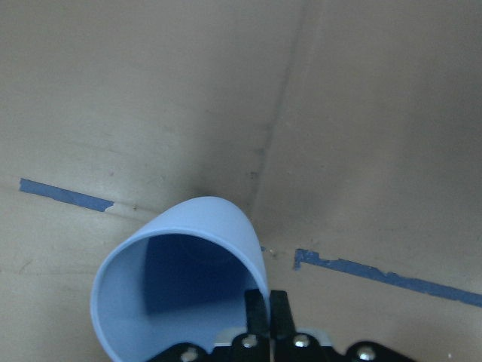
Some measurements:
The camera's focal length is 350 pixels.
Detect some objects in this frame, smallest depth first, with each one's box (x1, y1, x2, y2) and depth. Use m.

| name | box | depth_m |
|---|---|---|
| blue tape strip | [20, 179, 114, 212] | 0.271 |
| blue tape strip | [294, 249, 482, 308] | 0.276 |

